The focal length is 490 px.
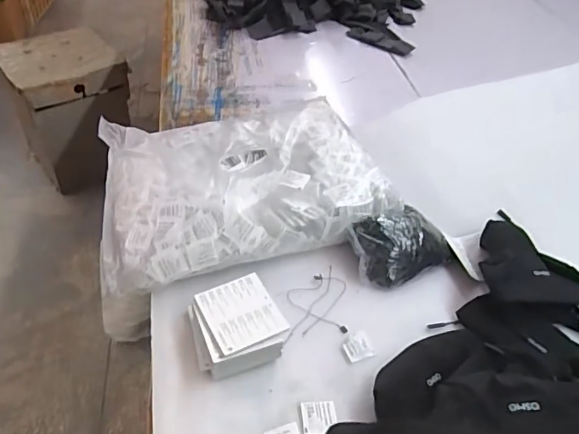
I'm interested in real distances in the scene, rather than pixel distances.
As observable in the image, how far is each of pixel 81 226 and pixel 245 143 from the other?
1.330 meters

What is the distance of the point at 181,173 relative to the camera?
763mm

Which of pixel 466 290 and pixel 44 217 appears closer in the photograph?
pixel 466 290

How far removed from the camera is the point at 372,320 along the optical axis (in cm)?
69.1

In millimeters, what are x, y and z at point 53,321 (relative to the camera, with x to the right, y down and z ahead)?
(-792, 351, 1616)

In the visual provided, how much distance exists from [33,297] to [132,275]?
121.5 cm

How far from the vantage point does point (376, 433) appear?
0.245 m

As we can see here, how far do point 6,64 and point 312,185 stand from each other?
1516mm

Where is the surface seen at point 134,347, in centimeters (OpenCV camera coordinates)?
(-48.1, 40.4, 150.8)

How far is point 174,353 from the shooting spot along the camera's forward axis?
63.4 cm

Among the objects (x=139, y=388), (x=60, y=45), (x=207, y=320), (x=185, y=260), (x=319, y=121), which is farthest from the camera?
(x=60, y=45)

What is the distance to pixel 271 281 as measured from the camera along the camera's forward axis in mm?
732

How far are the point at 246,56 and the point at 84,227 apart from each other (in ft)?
3.400

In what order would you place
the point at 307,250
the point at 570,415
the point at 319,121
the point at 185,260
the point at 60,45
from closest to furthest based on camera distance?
the point at 570,415 < the point at 185,260 < the point at 307,250 < the point at 319,121 < the point at 60,45

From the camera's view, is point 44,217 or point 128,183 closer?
point 128,183

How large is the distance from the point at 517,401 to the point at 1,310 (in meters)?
1.644

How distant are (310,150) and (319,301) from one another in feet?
0.895

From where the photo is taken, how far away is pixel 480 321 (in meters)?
0.688

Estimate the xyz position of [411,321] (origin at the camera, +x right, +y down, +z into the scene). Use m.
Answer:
(0.168, 0.144, 0.690)

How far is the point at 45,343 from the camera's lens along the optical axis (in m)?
1.539

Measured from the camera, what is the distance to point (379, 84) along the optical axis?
125.6cm

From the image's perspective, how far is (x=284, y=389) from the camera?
60.5cm

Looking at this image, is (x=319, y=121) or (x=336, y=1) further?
(x=336, y=1)
